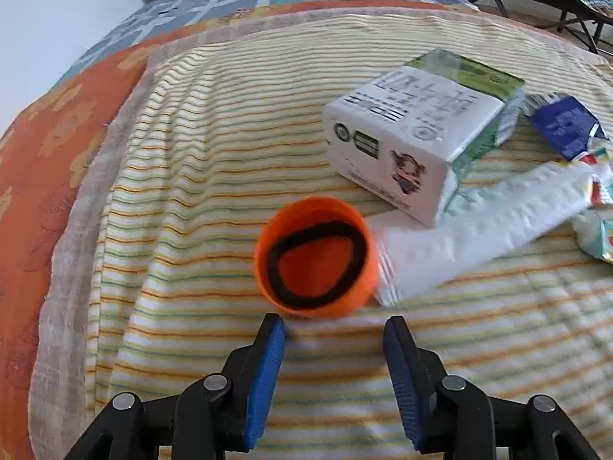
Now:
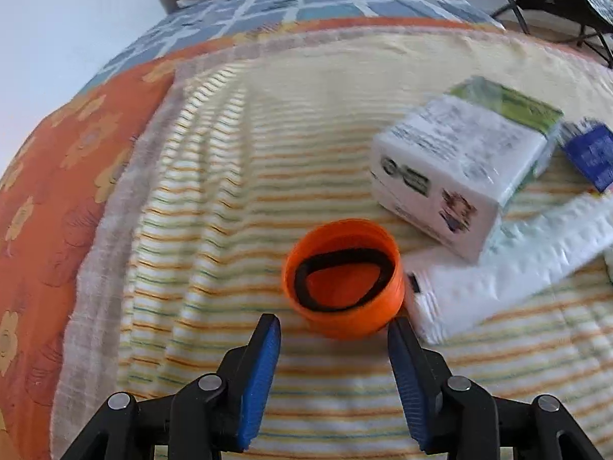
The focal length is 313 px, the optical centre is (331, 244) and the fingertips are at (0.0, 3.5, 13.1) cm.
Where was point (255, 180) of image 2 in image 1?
[219, 155]
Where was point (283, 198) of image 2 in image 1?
[245, 170]
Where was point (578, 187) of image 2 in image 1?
[544, 156]
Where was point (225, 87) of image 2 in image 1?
[195, 70]
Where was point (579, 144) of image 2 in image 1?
[545, 114]
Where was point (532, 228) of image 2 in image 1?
[492, 194]
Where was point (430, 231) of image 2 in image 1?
[385, 195]
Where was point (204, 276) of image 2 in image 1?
[168, 247]
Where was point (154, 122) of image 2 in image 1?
[126, 107]
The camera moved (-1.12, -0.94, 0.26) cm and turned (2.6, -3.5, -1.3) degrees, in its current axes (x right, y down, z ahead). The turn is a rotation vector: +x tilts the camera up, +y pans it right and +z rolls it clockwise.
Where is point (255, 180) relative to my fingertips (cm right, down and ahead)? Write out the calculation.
Match in image 1: (219, 155)
Lens distortion: too large to triangulate
Depth ≈ 18.0 cm
Right of the camera ≈ -4.5 cm
Down from the camera ≈ -3.8 cm
From the fingertips = (right, down, depth) − fingertips = (-4.5, -3.8, 18.0) − (0.0, 3.5, 13.1) = (-4.5, -7.3, 4.9) cm
If I closed now, would that point be between the fingertips? no
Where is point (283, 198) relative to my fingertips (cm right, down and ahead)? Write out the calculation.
Match in image 1: (245, 170)
Lens distortion: too large to triangulate
Depth ≈ 17.0 cm
Right of the camera = (x − centre x) × depth ÷ focal length = (283 − 331) × 17.0 ÷ 313 = -2.6 cm
Down from the camera = (y − centre y) × depth ÷ focal length = (198 − 244) × 17.0 ÷ 313 = -2.5 cm
From the fingertips = (right, down, depth) − fingertips = (-2.6, -2.5, 17.0) − (0.0, 3.5, 13.1) = (-2.6, -6.0, 3.9) cm
If I closed now, would that point be between the fingertips? no
